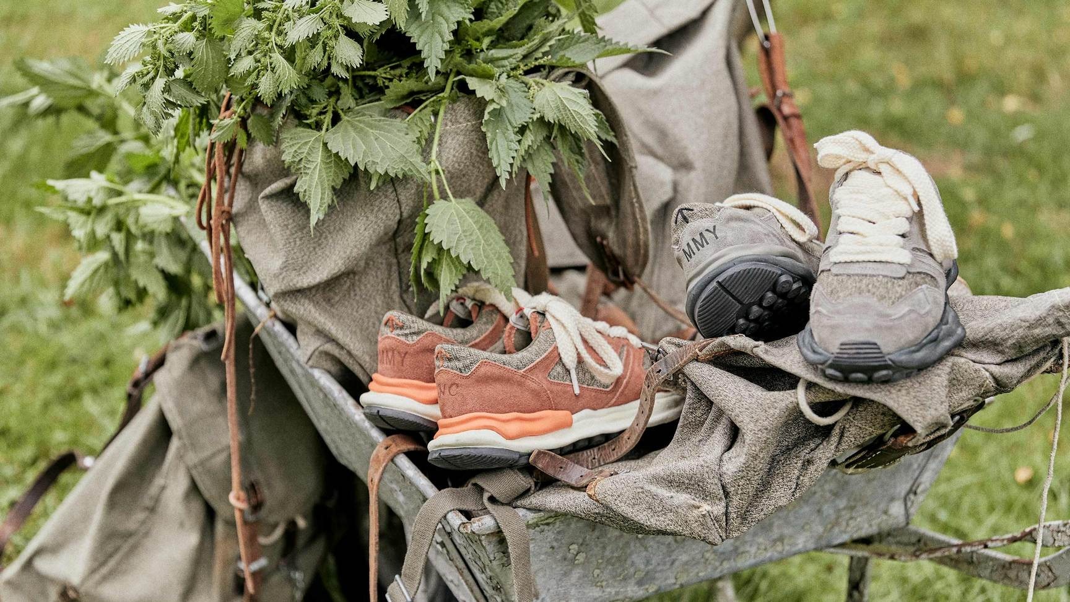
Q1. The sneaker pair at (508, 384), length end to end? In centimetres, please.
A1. 29cm.

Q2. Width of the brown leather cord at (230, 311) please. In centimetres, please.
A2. 1cm.

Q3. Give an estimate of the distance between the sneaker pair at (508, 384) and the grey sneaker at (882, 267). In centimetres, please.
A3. 35cm.

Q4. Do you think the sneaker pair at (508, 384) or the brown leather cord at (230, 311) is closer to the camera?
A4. The sneaker pair.

